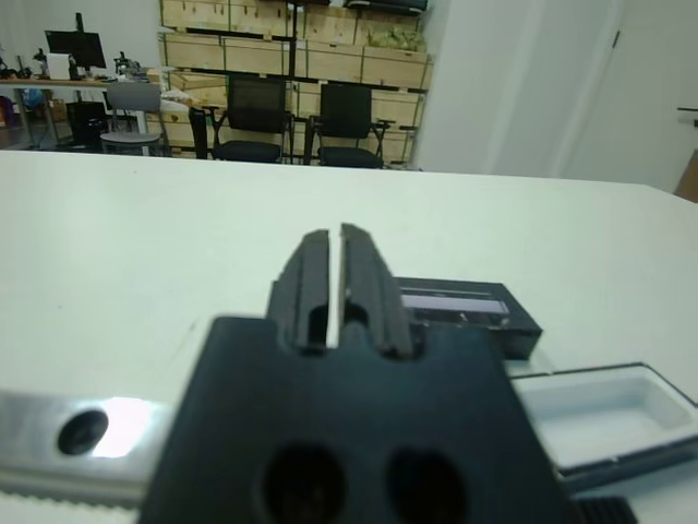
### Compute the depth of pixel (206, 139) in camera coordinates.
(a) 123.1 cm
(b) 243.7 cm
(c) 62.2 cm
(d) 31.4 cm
b

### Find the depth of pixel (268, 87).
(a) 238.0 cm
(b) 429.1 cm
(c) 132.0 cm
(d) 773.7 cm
a

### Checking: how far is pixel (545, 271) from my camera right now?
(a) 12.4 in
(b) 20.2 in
a

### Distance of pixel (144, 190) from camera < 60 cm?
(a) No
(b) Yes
b

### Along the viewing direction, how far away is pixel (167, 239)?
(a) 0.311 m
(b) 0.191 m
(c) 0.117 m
a

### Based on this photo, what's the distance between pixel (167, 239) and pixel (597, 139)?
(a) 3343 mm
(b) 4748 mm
a

